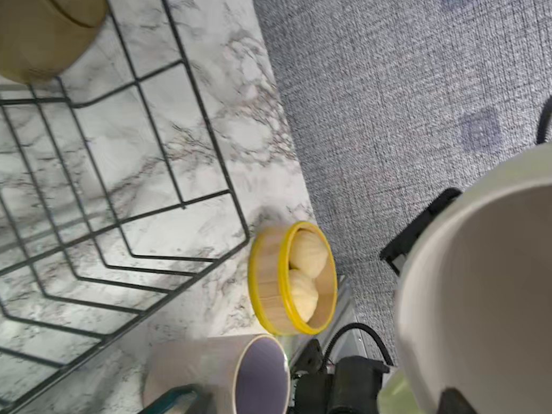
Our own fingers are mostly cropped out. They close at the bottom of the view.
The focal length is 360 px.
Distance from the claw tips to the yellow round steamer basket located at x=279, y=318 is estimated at 16.4 inches.
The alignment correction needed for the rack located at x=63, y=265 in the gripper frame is 8.5 inches to the left and 3.5 inches down.
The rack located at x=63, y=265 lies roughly 11.7 inches from the fingertips.
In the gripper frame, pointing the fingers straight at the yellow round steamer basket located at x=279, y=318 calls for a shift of 2.3 inches to the left and 10.5 inches down.
